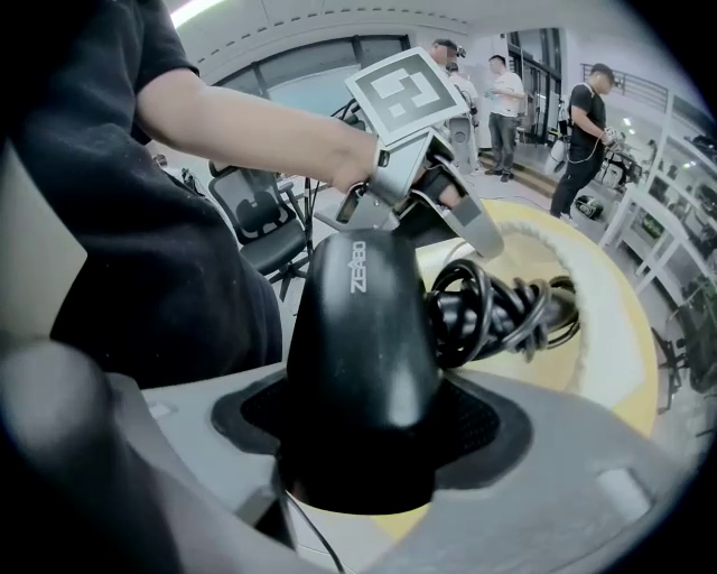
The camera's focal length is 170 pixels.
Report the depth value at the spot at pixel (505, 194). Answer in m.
Roughly 1.66m
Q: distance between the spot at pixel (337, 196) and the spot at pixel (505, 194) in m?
Roughly 2.40m
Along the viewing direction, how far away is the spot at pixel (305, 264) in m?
Roughly 1.40m
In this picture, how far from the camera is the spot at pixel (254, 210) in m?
Roughly 1.12m
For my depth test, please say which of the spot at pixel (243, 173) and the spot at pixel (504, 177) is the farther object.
The spot at pixel (504, 177)
